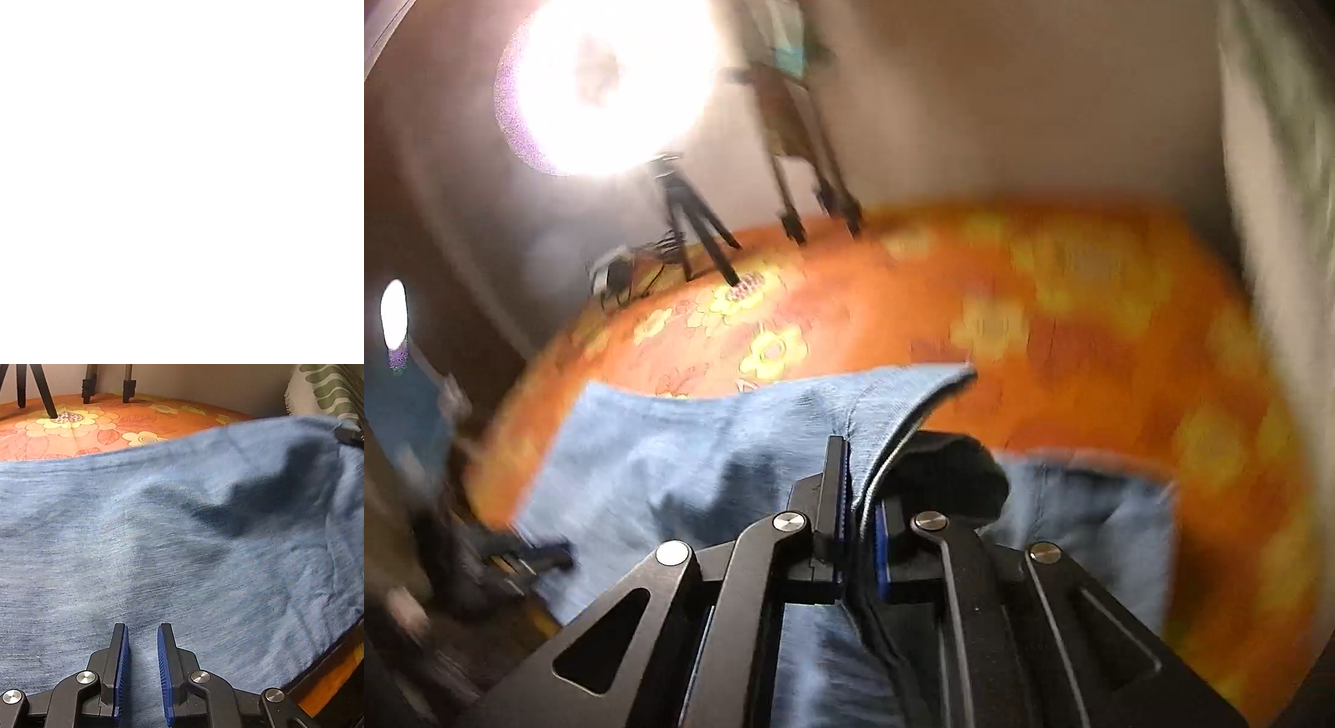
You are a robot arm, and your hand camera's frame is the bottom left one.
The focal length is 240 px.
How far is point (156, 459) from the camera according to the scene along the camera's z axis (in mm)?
222

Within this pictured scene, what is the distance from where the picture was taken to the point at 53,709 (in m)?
0.05

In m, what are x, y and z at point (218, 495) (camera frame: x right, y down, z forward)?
(0.031, -0.042, 0.199)

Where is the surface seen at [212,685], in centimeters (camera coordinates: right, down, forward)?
(1.1, 4.6, 7.1)

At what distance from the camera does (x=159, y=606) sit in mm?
134

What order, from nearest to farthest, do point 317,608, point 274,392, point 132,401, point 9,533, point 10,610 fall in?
point 10,610
point 9,533
point 317,608
point 132,401
point 274,392

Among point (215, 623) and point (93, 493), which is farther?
point (93, 493)

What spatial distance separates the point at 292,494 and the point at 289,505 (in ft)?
0.04

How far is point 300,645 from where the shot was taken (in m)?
0.14

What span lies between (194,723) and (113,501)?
15.8 centimetres

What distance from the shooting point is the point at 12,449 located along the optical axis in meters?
0.24

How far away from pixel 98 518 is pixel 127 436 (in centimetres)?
20.3

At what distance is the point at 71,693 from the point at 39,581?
3.11 inches

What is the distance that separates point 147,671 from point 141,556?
70 millimetres

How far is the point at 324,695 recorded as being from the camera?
0.14 meters

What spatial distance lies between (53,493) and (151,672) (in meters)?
0.14

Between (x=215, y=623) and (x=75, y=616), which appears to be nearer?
(x=75, y=616)

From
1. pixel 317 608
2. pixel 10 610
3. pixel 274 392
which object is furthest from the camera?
pixel 274 392

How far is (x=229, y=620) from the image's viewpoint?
144 mm

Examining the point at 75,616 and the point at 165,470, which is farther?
the point at 165,470

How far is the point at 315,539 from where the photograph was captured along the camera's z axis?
211 millimetres

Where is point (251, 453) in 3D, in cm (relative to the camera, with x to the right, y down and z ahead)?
(7.3, -9.5, 23.0)

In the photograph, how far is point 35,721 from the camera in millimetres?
50
